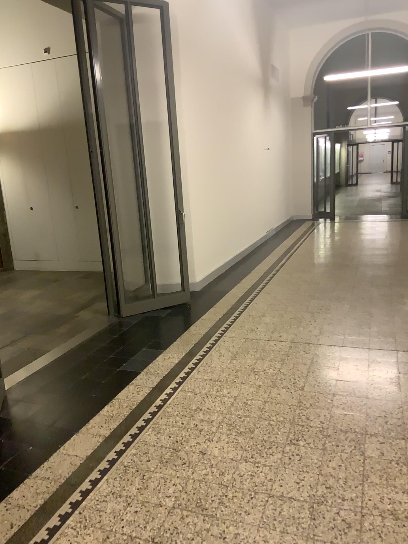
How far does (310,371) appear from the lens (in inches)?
127

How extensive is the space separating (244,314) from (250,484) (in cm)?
248

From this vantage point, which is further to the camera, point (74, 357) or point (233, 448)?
point (74, 357)

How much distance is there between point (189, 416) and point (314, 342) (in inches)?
56.9

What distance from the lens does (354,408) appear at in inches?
107

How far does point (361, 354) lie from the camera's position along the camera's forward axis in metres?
3.45

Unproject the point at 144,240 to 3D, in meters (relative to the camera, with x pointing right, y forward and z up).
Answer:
(-0.62, 4.75, 0.27)

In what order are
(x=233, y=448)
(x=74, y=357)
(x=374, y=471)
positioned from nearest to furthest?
(x=374, y=471) < (x=233, y=448) < (x=74, y=357)

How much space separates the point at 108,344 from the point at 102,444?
151cm

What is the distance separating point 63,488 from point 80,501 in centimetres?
10

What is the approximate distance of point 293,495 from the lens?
2.05m

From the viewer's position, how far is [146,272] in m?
4.82

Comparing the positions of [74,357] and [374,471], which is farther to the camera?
[74,357]

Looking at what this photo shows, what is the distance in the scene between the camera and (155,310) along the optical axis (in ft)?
16.0

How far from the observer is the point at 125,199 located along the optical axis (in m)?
4.64

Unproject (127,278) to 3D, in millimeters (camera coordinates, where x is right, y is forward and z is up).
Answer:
(-788, 4699, -129)

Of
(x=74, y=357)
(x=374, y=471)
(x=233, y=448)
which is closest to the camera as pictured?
(x=374, y=471)

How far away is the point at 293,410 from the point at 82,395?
1.41 meters

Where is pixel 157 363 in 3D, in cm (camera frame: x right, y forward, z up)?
(-36, 354, -76)

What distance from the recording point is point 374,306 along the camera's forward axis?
178 inches

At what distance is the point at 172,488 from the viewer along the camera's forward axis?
84.4 inches

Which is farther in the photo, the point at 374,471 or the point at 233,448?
the point at 233,448

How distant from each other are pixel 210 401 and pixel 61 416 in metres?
0.94
